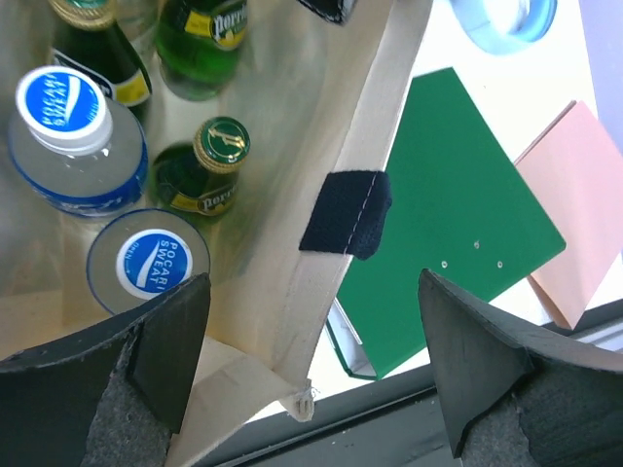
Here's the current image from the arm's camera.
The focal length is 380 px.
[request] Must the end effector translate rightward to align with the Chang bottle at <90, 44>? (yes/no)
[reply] No.
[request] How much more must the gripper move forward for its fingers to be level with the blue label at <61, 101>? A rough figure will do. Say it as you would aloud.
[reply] Five centimetres.
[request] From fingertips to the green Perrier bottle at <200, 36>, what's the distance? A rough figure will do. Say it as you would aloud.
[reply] Twenty-two centimetres.
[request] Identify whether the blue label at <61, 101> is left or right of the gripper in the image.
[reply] Left.
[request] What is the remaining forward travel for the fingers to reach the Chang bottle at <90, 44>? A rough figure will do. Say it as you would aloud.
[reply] Twelve centimetres.
